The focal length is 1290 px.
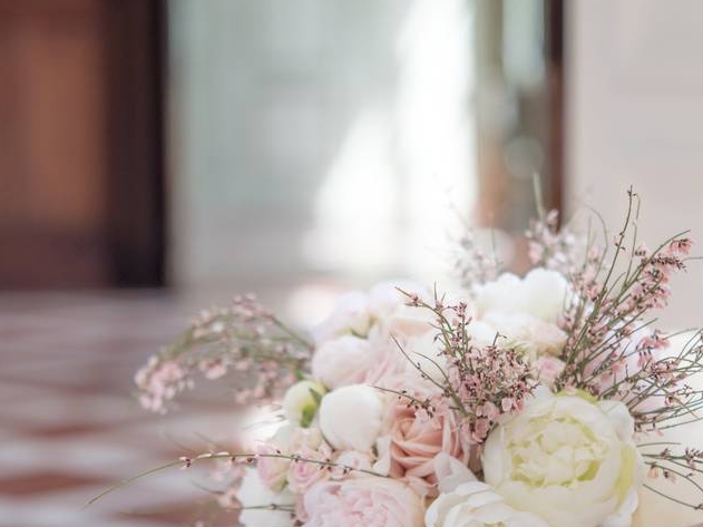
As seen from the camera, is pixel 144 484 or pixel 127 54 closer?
pixel 144 484

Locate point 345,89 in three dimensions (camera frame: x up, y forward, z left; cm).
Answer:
(119, 880, 4)

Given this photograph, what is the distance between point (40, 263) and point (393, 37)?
2.87 metres

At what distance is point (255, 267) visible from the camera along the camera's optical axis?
8580 mm

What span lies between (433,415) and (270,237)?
779 cm

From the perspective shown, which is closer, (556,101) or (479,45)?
(556,101)

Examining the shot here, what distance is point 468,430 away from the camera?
36.6 inches

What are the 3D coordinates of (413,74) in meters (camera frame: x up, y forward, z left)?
(1.30, 8.83, -0.43)

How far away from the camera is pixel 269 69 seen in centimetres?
876

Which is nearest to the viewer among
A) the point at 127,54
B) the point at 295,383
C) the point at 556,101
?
the point at 295,383

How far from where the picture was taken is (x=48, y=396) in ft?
16.4

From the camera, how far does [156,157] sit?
24.9 ft

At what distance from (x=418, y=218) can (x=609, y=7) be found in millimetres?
5817

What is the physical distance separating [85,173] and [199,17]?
1.60 meters

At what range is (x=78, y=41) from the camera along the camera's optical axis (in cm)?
760

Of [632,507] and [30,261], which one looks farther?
[30,261]

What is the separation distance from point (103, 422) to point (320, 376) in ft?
11.7

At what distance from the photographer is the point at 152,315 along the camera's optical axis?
6.83 metres

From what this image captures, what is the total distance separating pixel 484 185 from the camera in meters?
8.72

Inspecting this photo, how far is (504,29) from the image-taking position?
28.0ft

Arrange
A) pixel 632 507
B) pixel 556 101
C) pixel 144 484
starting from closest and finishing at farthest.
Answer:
pixel 632 507
pixel 144 484
pixel 556 101

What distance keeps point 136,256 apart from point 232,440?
12.4 feet

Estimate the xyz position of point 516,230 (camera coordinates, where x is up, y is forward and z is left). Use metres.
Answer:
(0.23, 8.95, -1.15)
